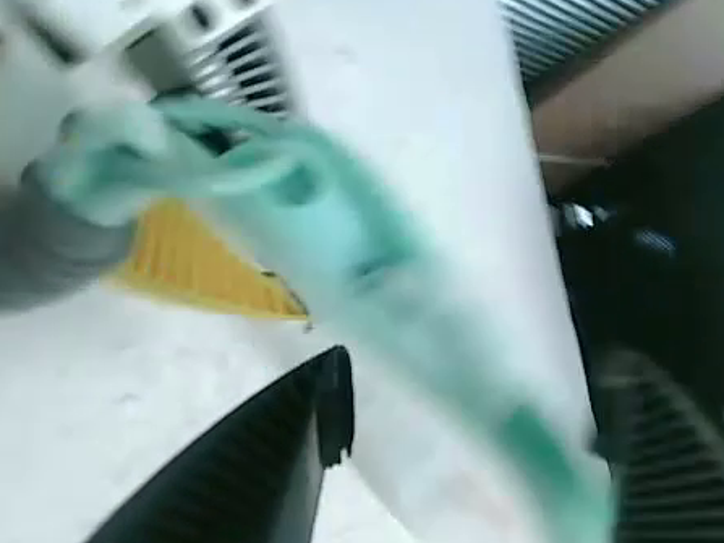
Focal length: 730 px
Please compare the spot at pixel x=149, y=410 and the spot at pixel x=412, y=70 and say which is nearer to the camera.
=> the spot at pixel x=149, y=410
Check which of the spot at pixel x=532, y=200 and the spot at pixel x=34, y=396 is farther from the camera.
=> the spot at pixel x=532, y=200
For this image, is the spot at pixel x=144, y=448 less than 7 in away from the camera?
=> no
Estimate the camera's range to the spot at pixel x=46, y=419. (Unit: inches)
=> about 12.8 in
The spot at pixel x=2, y=514 — depth? (Unit: inches)
=> about 12.0 in
